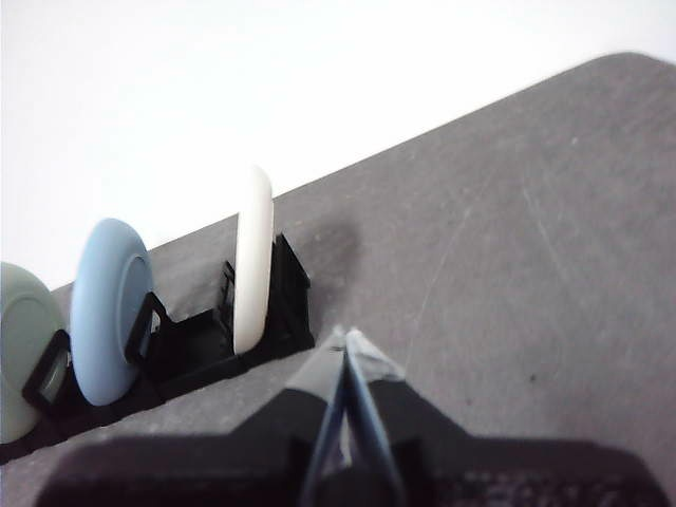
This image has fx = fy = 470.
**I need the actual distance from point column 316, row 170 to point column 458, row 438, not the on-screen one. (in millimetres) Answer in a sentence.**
Point column 316, row 170 and point column 458, row 438 are 787 millimetres apart.

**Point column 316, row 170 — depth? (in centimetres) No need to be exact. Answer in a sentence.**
Point column 316, row 170 has a depth from the camera of 83 centimetres.

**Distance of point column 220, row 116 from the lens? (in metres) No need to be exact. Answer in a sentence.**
The estimated depth of point column 220, row 116 from the camera is 0.77 metres.

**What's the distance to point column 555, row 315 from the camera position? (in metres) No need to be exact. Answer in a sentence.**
Point column 555, row 315 sits 0.41 metres from the camera.

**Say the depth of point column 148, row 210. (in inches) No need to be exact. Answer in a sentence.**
Point column 148, row 210 is at a depth of 33 inches.

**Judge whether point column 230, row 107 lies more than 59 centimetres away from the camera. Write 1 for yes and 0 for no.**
1

